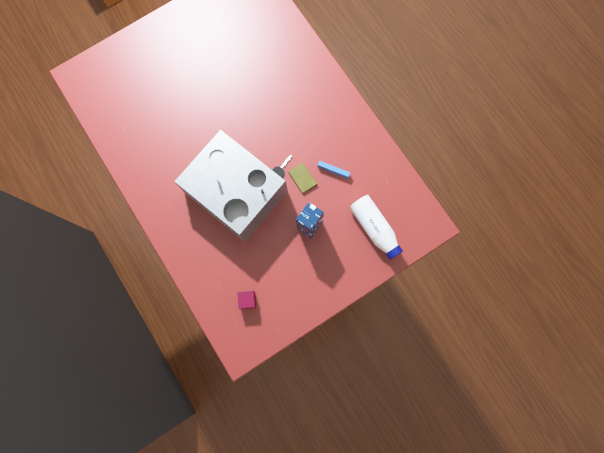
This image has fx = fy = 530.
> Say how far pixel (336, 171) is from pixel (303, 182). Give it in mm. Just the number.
67
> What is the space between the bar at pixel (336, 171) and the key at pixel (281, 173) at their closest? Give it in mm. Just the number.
55
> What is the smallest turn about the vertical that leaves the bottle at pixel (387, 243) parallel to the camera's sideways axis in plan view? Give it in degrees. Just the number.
57
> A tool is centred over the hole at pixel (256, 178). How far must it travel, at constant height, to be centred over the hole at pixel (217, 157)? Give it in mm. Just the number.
84
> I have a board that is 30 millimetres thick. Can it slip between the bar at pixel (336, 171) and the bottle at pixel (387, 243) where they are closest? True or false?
True
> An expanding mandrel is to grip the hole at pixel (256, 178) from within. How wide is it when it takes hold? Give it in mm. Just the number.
34
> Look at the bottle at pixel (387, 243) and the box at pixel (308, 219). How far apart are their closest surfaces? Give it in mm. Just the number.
56
